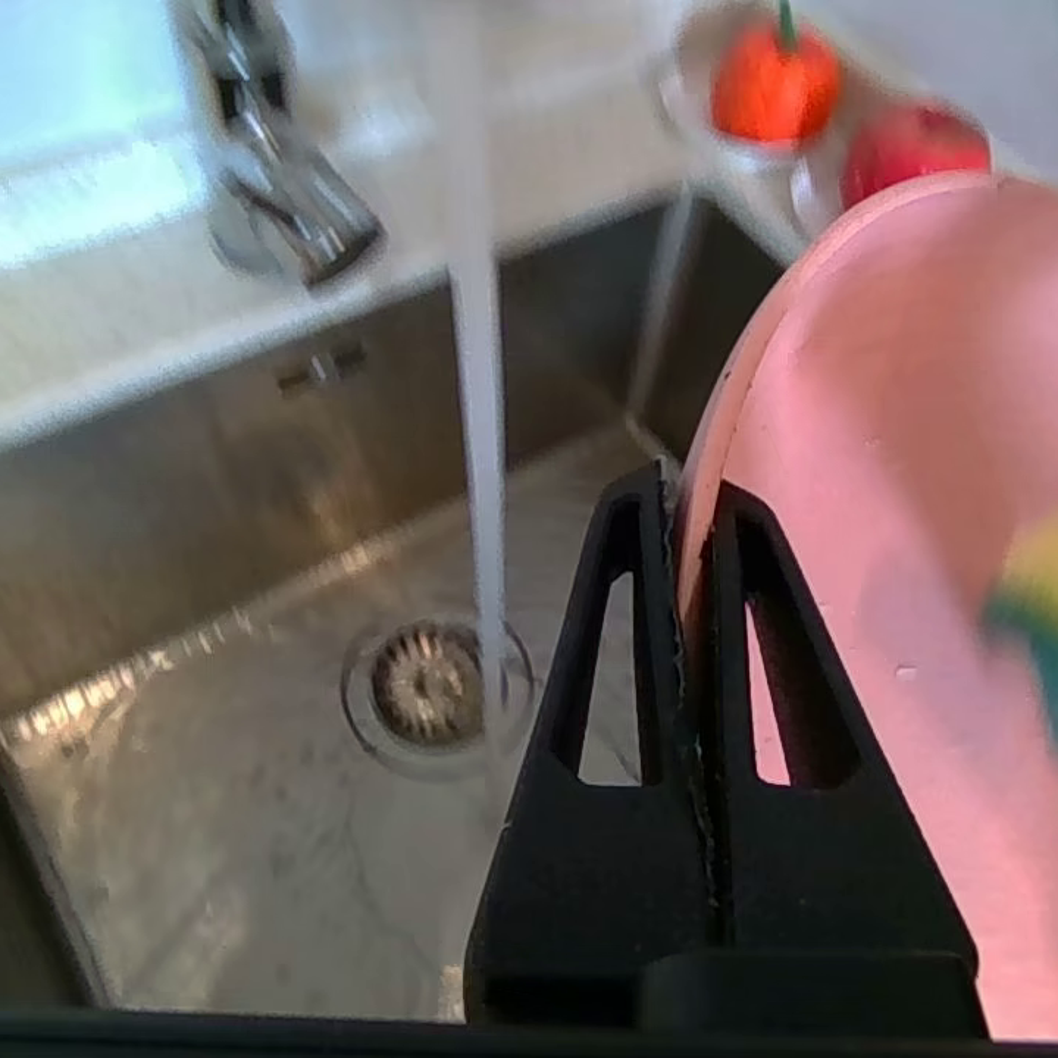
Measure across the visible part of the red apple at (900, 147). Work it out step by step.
Physical size ~ 7.2 cm
Edge pixels: (845, 162), (978, 127)
Apparent size = sqrt((978 - 845)**2 + (162 - 127)**2) = 138 px
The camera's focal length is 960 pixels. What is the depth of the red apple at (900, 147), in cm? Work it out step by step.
Distance from the camera = focal length * physical size / apparent size = 960 * 7.2 / 138 = 50.1 cm
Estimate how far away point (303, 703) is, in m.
0.619
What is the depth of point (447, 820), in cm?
59.3
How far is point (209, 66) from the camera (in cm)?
39.3
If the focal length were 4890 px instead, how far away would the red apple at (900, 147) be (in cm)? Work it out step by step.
Distance from the camera = focal length * physical size / apparent size = 4890 * 7.2 / 138 = 255.1 cm
